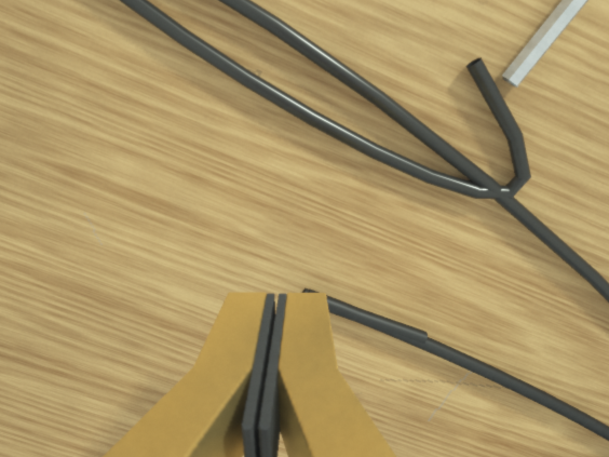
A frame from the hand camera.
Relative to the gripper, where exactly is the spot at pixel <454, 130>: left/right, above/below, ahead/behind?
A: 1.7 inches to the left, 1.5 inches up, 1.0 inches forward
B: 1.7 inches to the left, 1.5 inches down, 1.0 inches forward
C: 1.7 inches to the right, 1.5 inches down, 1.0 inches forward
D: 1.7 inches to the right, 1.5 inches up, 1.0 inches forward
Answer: D
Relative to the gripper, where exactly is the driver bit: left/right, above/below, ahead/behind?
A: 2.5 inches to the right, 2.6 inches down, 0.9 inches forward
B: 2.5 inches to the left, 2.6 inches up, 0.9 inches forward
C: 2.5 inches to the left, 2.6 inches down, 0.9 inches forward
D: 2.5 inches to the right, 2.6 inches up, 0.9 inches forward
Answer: D
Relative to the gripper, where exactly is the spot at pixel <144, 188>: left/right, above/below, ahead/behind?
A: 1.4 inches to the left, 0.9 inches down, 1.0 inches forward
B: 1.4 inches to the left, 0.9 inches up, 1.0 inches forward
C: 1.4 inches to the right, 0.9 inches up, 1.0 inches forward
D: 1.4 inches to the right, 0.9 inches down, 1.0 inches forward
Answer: B
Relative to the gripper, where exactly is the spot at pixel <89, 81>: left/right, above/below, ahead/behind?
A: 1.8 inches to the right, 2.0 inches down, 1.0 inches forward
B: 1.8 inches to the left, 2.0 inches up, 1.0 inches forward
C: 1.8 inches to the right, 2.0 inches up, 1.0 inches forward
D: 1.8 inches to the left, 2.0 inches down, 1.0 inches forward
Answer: B
